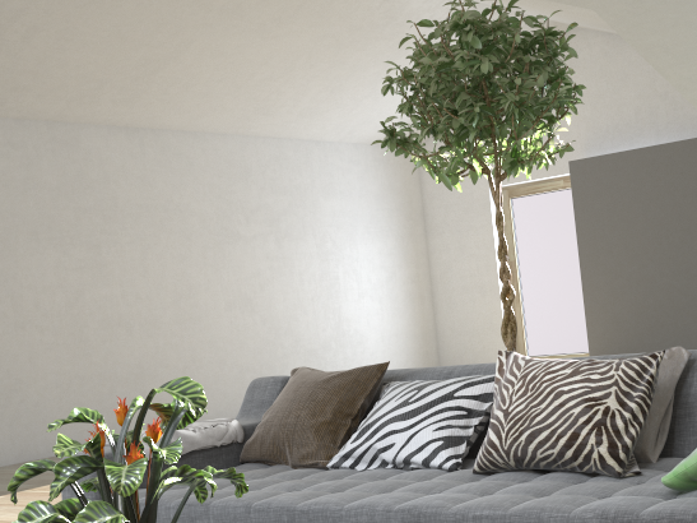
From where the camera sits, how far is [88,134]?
33.5ft

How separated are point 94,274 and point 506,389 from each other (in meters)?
7.42

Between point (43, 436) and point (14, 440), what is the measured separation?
254 mm

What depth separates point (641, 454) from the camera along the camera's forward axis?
296 cm

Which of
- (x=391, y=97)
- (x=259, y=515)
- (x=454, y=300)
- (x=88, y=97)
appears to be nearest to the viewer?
(x=259, y=515)

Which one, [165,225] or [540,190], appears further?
[540,190]

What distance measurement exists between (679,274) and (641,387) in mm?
8256

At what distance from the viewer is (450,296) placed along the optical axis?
13.2 metres

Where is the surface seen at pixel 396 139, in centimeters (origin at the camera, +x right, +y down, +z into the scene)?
(18, -45, 417)

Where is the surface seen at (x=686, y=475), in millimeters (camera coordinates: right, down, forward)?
(758, 483, 2471)

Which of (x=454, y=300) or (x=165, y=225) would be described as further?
(x=454, y=300)

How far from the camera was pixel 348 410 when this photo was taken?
3796 mm

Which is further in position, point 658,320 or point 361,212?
point 361,212

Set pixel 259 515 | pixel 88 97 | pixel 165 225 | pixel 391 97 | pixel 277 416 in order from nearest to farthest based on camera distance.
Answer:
pixel 259 515 < pixel 277 416 < pixel 88 97 < pixel 165 225 < pixel 391 97

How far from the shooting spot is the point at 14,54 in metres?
8.88

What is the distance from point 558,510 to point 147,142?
8.60 m

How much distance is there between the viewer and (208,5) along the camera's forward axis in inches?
360

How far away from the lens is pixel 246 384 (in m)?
11.2

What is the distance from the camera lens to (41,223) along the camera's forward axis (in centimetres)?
980

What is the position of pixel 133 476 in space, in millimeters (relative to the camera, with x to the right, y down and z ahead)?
(-371, 376, 2050)

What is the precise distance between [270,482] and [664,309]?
8.11 m

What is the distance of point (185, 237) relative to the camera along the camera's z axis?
427 inches

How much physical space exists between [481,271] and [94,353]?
4649 millimetres
